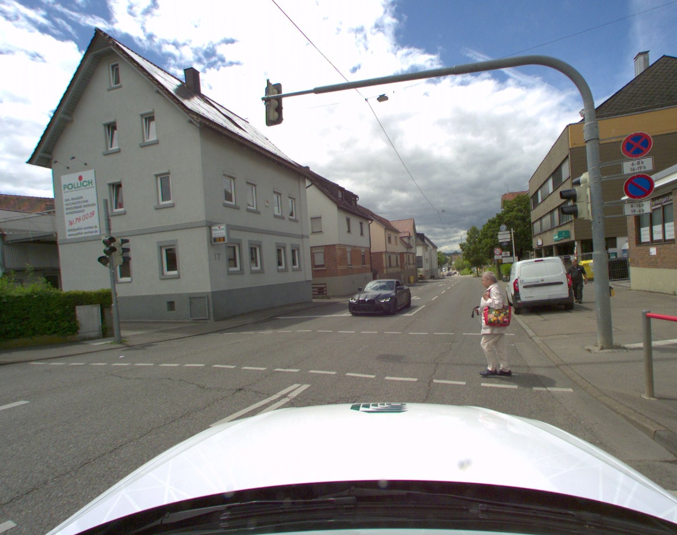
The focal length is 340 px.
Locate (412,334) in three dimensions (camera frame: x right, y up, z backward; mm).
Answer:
(1949, -1713, -8640)

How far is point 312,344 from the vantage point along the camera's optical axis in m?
8.01

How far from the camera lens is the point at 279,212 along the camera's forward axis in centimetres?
2069

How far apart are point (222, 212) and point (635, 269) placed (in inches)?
739

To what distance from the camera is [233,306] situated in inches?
634

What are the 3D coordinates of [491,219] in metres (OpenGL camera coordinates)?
(20.53, 6.34, -43.44)

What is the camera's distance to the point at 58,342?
11181 mm

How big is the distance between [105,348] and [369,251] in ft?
92.7

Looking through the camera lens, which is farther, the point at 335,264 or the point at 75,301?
the point at 335,264

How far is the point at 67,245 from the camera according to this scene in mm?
18356

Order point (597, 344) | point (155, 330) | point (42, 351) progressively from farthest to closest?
point (155, 330), point (42, 351), point (597, 344)

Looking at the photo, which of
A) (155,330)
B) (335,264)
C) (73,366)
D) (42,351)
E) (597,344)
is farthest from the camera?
(335,264)

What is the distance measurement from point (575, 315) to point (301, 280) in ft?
53.0

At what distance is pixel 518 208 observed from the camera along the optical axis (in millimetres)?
41426

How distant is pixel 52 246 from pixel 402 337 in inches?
929

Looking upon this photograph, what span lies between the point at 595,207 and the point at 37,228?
24.0 metres

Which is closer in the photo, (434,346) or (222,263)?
(434,346)

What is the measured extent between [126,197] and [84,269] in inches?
170

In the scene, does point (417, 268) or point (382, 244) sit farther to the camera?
point (417, 268)

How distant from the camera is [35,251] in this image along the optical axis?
21.6 meters

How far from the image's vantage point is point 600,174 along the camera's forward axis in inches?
215

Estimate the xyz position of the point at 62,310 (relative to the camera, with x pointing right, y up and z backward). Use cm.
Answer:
(-828, -129, -1126)

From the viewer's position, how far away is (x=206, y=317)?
15068mm
